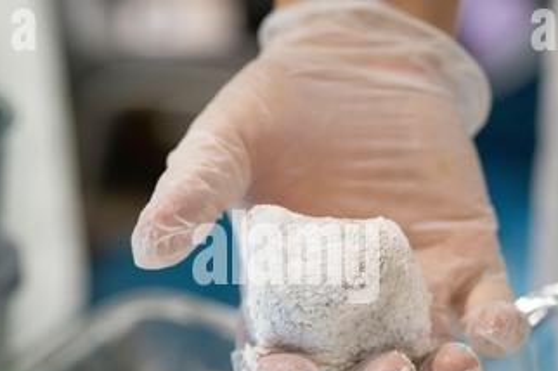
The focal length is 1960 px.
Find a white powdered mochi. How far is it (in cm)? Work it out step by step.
Pixel: (331, 288)
Endpoints: (245, 260), (428, 319)
Size in pixels = sqrt((428 - 245)^2 + (319 - 260)^2) = 192 px
Real size ≈ 6.0 cm
Depth = focal length * real size / size in pixels = 1960 * 6.0 / 192 = 61.2 cm
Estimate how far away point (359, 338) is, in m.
0.617
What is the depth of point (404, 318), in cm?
61.9
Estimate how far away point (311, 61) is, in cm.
65.3
